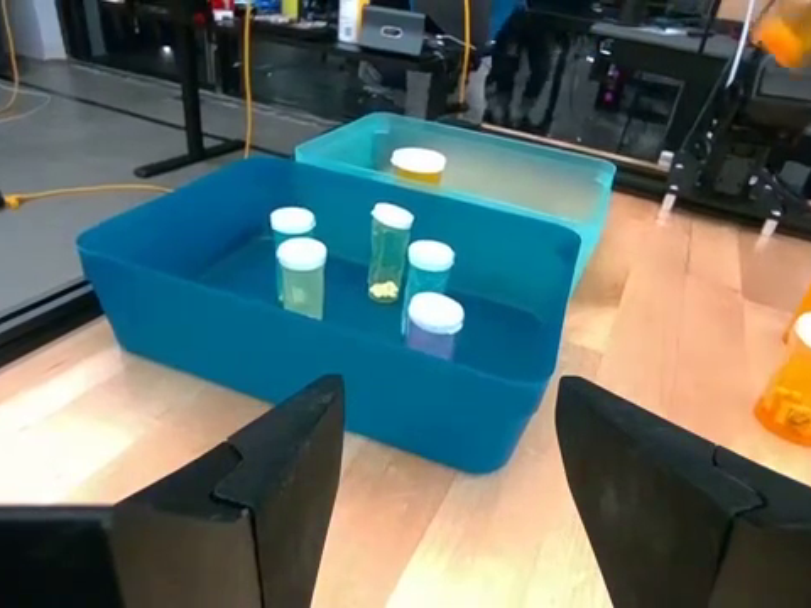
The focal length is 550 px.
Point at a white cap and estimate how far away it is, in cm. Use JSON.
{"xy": [436, 313], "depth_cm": 26.7}
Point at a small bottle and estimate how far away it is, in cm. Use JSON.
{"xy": [301, 252], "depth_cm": 30.5}
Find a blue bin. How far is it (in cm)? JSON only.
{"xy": [178, 259], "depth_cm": 36.2}
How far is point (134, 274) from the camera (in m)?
0.277
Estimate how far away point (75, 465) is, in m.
0.251
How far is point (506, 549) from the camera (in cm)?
23.3
